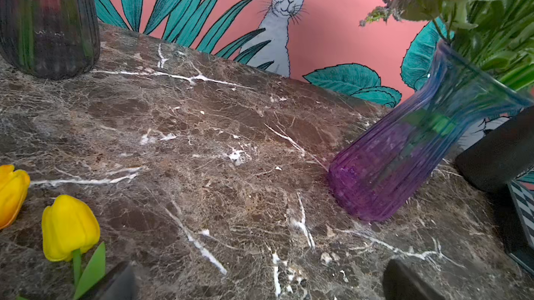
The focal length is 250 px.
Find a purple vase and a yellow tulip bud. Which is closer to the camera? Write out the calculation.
Purple vase: pixel (377, 171), depth ≈ 31.7 cm
Yellow tulip bud: pixel (71, 228), depth ≈ 18.7 cm
Comparison: 18.7 < 31.7
Closer: yellow tulip bud
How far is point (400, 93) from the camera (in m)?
0.75
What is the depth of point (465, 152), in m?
0.60
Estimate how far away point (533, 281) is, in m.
0.43
